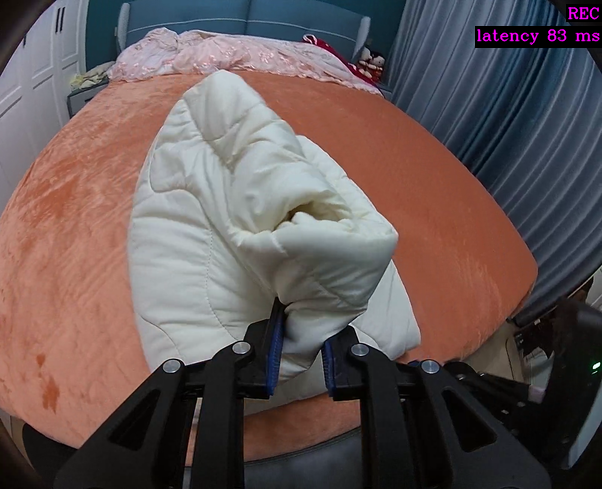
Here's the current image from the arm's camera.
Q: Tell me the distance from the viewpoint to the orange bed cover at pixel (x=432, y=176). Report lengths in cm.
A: 62.2 centimeters
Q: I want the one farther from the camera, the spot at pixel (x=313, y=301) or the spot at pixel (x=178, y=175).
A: the spot at pixel (x=178, y=175)
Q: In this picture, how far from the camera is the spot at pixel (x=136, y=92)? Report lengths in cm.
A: 65.9 centimeters
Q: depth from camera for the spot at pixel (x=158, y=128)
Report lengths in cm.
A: 48.0 centimeters
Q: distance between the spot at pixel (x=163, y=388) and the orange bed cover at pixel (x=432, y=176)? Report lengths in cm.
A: 77.3 centimeters
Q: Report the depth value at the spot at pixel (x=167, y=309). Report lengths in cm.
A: 13.1 centimeters
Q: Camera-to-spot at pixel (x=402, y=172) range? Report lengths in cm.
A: 57.9 centimeters
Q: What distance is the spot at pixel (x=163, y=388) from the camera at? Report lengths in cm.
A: 5.4 centimeters
